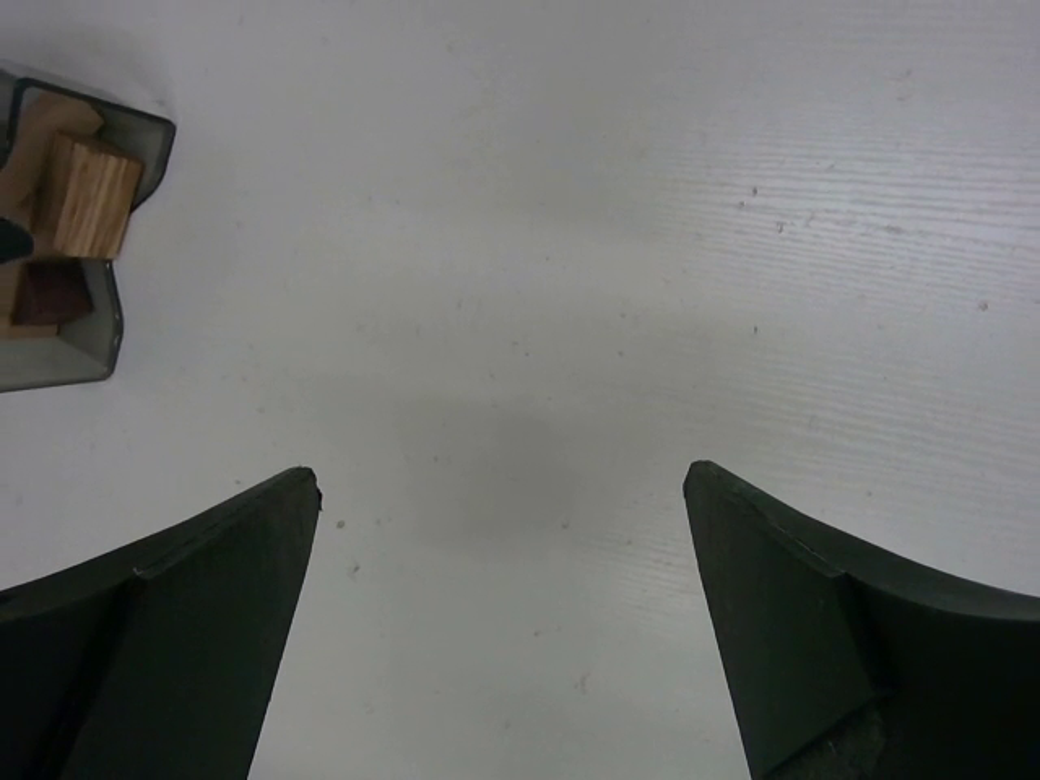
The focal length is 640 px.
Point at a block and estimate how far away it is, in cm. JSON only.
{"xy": [88, 186], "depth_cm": 32.8}
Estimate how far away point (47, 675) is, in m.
0.07
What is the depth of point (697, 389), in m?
0.29
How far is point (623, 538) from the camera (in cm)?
31.4
